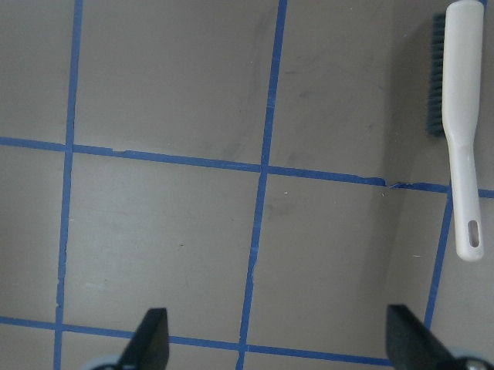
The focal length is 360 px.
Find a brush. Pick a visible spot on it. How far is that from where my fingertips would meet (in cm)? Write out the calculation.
Where the fingertips would meet: pixel (275, 316), depth ≈ 16.0 cm
Brush: pixel (457, 30), depth ≈ 37.8 cm
Ahead = object depth − fingertip depth = 37.8 − 16.0 = 21.8 cm
Right of the fingertips ≈ 20.8 cm
Down from the fingertips ≈ -22.2 cm
Straight-line distance = √(ahead² + right² + down²) = √(21.8² + 20.8² + (-22.2)²) = 37.4 cm
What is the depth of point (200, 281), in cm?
46.7
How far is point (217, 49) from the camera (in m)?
0.432
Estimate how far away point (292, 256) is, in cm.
46.2
